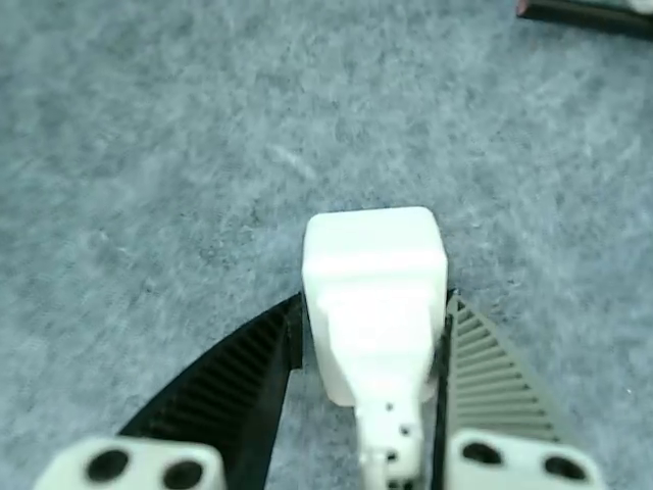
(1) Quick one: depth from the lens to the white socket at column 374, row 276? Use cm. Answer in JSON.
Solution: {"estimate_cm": 10.0}
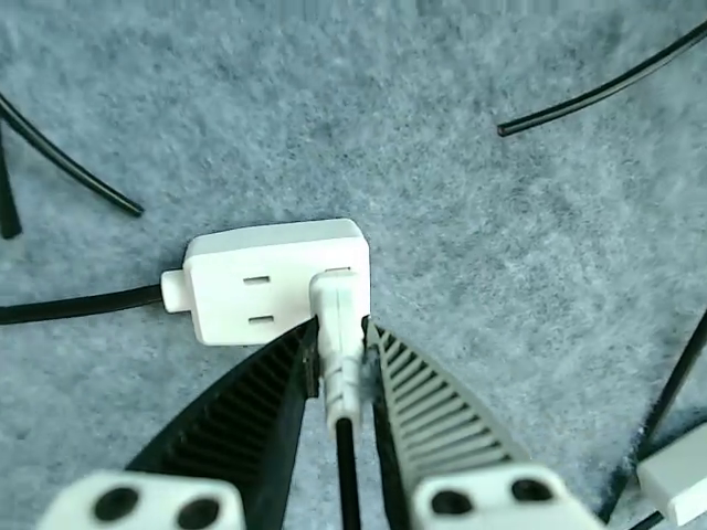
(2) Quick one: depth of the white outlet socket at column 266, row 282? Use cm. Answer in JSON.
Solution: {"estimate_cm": 15.2}
